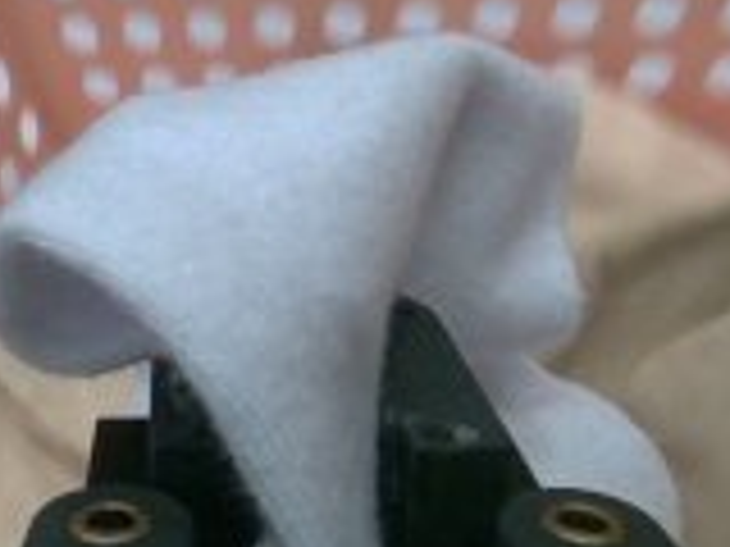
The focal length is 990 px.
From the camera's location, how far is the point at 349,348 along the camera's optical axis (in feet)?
0.269

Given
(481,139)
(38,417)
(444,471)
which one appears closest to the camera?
(444,471)

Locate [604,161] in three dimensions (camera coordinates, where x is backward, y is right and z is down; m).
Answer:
(-0.189, 0.042, -0.020)

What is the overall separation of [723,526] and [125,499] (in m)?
0.106

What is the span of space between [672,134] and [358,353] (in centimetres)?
13.1

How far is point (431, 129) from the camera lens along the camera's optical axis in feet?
0.313

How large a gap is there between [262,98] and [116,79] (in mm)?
145

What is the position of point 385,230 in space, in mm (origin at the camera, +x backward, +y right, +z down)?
(-88, 1, -4)

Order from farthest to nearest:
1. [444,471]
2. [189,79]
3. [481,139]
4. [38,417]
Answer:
[189,79] → [38,417] → [481,139] → [444,471]

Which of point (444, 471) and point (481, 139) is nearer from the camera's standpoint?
point (444, 471)

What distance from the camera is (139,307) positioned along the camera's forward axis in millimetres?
77

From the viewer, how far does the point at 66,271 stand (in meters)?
0.084

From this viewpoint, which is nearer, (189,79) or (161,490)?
(161,490)

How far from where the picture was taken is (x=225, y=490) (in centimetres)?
7.9

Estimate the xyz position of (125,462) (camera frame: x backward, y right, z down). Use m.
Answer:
(-0.085, -0.021, 0.017)

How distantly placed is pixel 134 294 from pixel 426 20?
0.142 m

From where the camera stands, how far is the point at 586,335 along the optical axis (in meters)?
0.173

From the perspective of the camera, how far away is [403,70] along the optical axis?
0.317 ft

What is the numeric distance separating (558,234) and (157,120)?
0.177 ft

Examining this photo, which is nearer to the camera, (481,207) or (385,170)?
(385,170)

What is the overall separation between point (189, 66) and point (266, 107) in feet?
0.448

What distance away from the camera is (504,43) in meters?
0.208

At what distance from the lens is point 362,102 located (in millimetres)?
93
